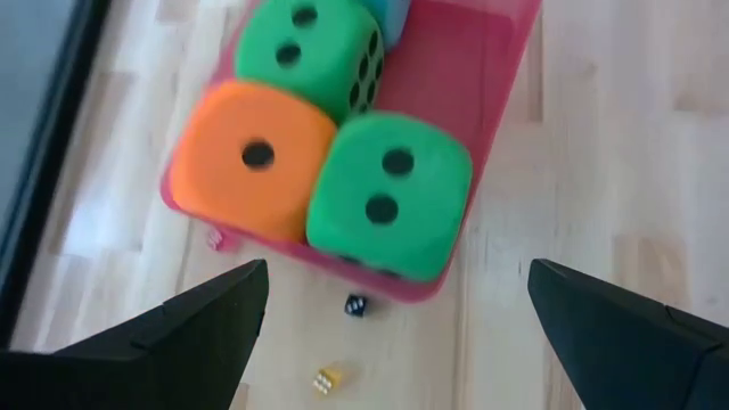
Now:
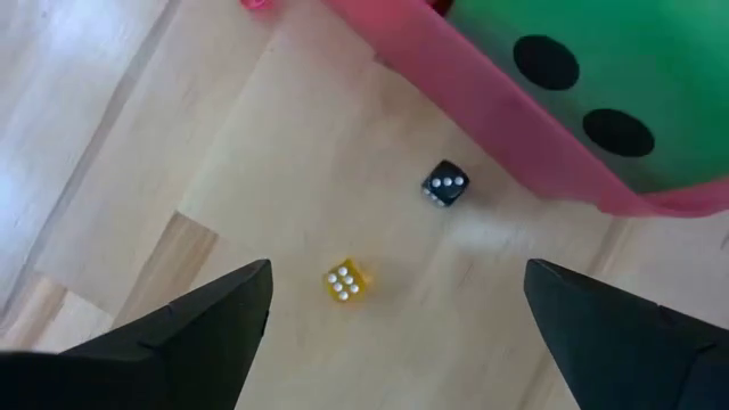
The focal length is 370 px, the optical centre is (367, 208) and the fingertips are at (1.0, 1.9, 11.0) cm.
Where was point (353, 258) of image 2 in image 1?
[323, 367]
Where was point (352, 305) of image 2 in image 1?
[333, 395]
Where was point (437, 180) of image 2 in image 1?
[350, 306]
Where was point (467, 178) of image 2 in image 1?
[363, 299]
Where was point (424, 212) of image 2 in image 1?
[352, 325]
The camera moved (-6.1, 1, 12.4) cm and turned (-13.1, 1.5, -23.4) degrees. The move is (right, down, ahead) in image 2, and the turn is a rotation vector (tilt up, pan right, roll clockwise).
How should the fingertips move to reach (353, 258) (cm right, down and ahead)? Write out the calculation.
Same point in image 1: (323, 367)
Lens distortion: small
Corrected for the turn = (323, 367) rotated by (13.1, -1.5, 23.4) degrees = (276, 247)
Shift in x = 276 - 353 = -77 px
Pixels from centre = 276 - 367 = -91 px
Depth = (focal length * move right - pixels from centre * move ahead) / shift = (370 * (-6.1) - (-91) * 12.4) / (-77) = (-2257 - (-1128.4)) / (-77) = -1128.6 / (-77) = 14.7 cm
Right of the camera = (x - centre x) * depth / focal length = (353 - 367) * 14.7 / 370 = -0.6 cm
Down from the camera = (y - centre y) * depth / focal length = (258 - 208) * 14.7 / 370 = 2.0 cm
Offset = (right, down, depth) - fingertips = (-0.6, 2.0, 14.7) - (1.0, 1.9, 11.0) = (-1.6, 0.1, 3.7) cm
Between the fingers? no
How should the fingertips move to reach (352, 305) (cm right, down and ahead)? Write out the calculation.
Same point in image 1: (333, 395)
Lens distortion: small
Corrected for the turn = (333, 395) rotated by (13.1, -1.5, 23.4) degrees = (276, 273)
Shift in x = 276 - 352 = -76 px
Pixels from centre = 276 - 367 = -91 px
Depth = (focal length * move right - pixels from centre * move ahead) / shift = (370 * (-6.1) - (-91) * 12.4) / (-76) = (-2257 - (-1128.4)) / (-76) = -1128.6 / (-76) = 14.8 cm
Right of the camera = (x - centre x) * depth / focal length = (352 - 367) * 14.8 / 370 = -0.6 cm
Down from the camera = (y - centre y) * depth / focal length = (305 - 208) * 14.8 / 370 = 3.9 cm
Offset = (right, down, depth) - fingertips = (-0.6, 3.9, 14.8) - (1.0, 1.9, 11.0) = (-1.6, 2.0, 3.8) cm
Between the fingers? no
